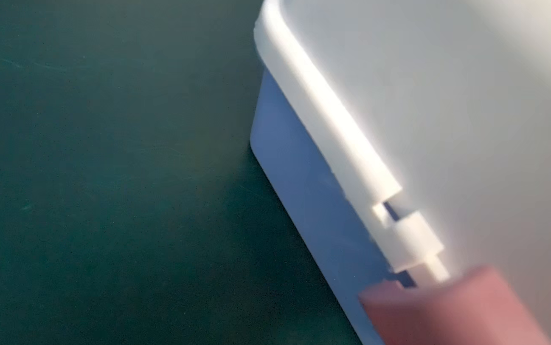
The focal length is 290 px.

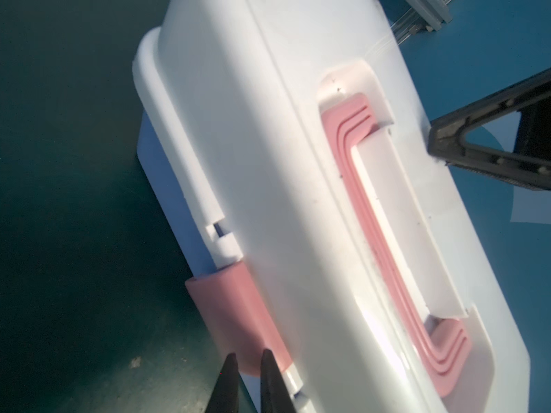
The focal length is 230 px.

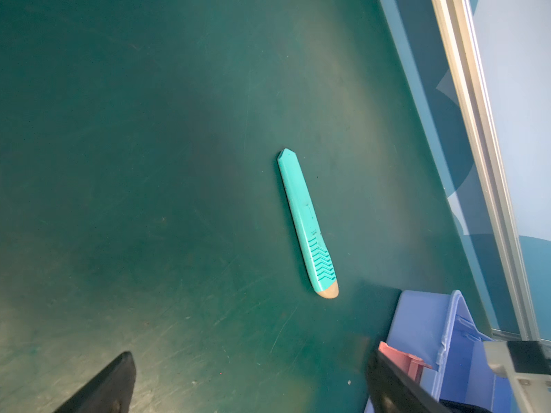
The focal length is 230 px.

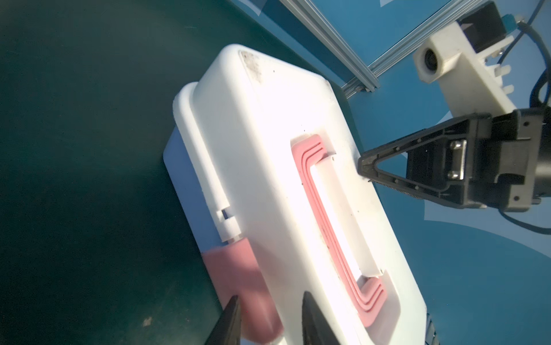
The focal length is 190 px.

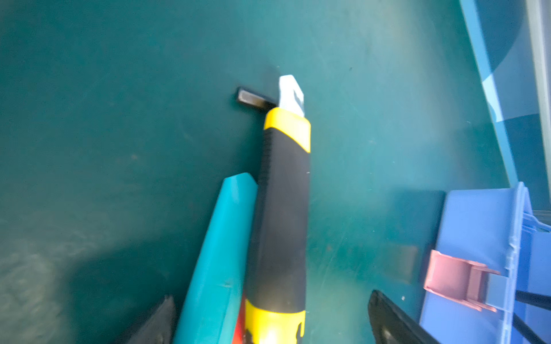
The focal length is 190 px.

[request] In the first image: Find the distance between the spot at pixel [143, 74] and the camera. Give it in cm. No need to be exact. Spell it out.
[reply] Eighteen centimetres
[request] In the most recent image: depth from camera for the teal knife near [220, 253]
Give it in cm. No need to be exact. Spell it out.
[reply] Ten centimetres
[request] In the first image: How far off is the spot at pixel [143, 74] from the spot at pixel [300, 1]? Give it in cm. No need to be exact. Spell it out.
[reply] Twelve centimetres
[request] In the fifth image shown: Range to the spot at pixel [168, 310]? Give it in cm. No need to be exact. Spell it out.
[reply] Eight centimetres
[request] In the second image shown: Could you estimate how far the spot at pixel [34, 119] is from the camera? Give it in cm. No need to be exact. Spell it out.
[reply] Thirteen centimetres
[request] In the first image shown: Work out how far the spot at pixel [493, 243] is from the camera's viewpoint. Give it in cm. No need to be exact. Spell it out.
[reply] Seven centimetres
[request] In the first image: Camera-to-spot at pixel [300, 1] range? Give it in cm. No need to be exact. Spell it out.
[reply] Ten centimetres
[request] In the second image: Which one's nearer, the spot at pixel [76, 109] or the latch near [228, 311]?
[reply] The latch near [228, 311]
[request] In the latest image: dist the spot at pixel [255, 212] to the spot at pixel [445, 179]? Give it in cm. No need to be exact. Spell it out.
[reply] Thirty-two centimetres
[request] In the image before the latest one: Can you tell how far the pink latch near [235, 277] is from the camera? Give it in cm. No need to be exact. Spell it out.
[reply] Twelve centimetres
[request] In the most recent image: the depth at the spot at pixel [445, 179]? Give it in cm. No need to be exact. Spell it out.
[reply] Twenty-eight centimetres
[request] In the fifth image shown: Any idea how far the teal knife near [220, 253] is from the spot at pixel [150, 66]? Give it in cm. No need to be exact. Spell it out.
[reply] Nine centimetres
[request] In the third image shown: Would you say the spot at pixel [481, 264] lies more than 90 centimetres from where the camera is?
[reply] No
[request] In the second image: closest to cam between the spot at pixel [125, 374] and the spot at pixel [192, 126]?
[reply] The spot at pixel [192, 126]
